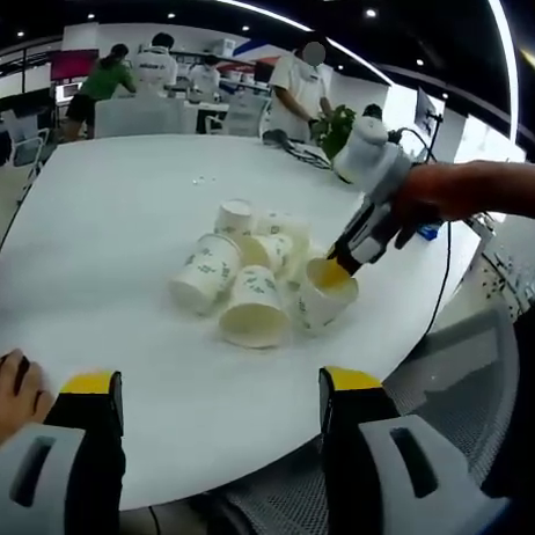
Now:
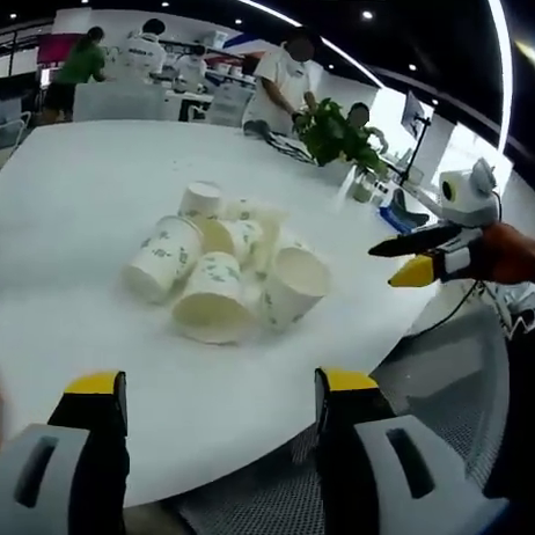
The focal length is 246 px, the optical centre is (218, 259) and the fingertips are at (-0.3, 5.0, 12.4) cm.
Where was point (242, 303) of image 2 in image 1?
[280, 311]
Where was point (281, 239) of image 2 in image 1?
[310, 250]
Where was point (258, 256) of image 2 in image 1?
[290, 267]
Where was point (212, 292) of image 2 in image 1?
[255, 302]
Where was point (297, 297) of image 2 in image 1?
[327, 303]
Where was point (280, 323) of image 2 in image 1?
[314, 327]
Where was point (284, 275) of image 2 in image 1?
[315, 283]
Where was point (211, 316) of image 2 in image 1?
[253, 324]
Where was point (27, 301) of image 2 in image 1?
[73, 316]
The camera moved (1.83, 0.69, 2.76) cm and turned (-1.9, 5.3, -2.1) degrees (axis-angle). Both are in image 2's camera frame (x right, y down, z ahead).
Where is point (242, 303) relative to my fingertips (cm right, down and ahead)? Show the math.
In image 1: (280, 311)
Lens distortion: too large to triangulate
Depth by eye ~ 22.1 cm
Right of the camera = (x - centre x) * depth / focal length = (242 - 218) * 22.1 / 246 = 2.2 cm
Down from the camera = (y - centre y) * depth / focal length = (303 - 259) * 22.1 / 246 = 4.0 cm
From the fingertips = (right, down, depth) - fingertips = (2.2, 4.0, 22.1) - (-0.3, 5.0, 12.4) = (2.5, -1.0, 9.7) cm
Between the fingers? no
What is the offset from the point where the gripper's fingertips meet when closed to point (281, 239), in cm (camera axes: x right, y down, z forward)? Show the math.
In image 1: (310, 250)
Lens distortion: small
Corrected for the turn = (310, 250) rotated by (1.9, -5.3, 2.1) degrees = (285, 245)
Disparity in y = 245 - 239 = 6 px, too small to triangulate
Depth by eye ~ 31.6 cm
Right of the camera ~ 8.3 cm
Down from the camera ~ -2.7 cm
From the fingertips = (right, down, depth) - fingertips = (8.3, -2.7, 31.6) - (-0.3, 5.0, 12.4) = (8.6, -7.7, 19.2) cm
Between the fingers? no
